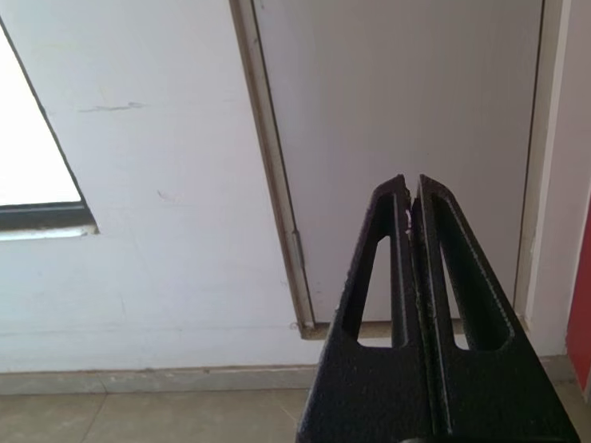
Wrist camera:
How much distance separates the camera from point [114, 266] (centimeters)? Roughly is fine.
131 centimeters, roughly.
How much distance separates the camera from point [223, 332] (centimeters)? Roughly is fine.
139 centimeters, roughly.
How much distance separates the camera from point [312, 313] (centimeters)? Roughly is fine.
135 centimeters, roughly.
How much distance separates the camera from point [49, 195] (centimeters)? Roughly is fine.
132 centimeters, roughly.
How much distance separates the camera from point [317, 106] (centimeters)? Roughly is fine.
102 centimeters, roughly.
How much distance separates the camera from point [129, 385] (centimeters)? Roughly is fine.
154 centimeters, roughly.
